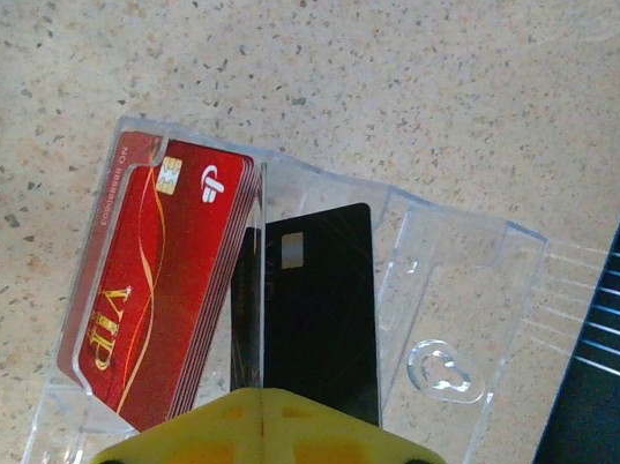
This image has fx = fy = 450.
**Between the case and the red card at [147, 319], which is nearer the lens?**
The red card, by the look of it.

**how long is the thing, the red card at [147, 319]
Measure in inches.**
I'd guess 3.4 inches.

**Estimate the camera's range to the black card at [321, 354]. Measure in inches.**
Around 4.9 inches.

